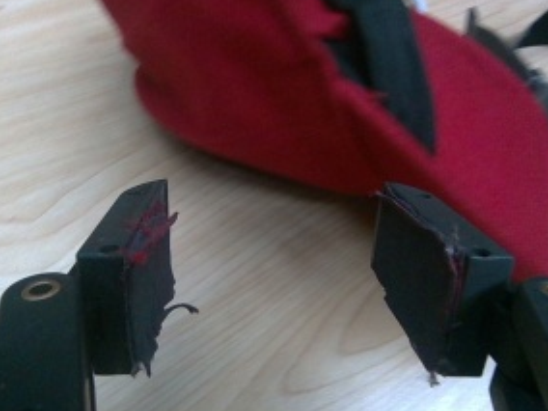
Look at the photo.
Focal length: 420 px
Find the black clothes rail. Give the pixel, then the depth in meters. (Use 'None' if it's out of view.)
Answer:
None
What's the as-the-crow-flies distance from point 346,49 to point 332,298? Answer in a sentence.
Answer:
The segment joining point 346,49 and point 332,298 has a length of 0.10 m.
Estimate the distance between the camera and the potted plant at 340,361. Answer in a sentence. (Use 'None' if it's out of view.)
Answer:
None
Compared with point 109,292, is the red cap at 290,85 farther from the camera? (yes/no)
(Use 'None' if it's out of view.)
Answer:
Yes
